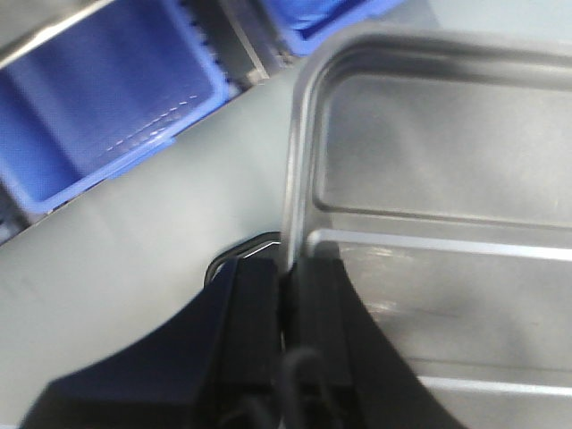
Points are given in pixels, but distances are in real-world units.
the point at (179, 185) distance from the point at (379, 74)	869mm
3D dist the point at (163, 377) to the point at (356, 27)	95mm
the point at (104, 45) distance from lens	785mm
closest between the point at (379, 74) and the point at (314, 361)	The point at (314, 361)
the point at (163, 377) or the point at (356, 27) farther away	The point at (356, 27)
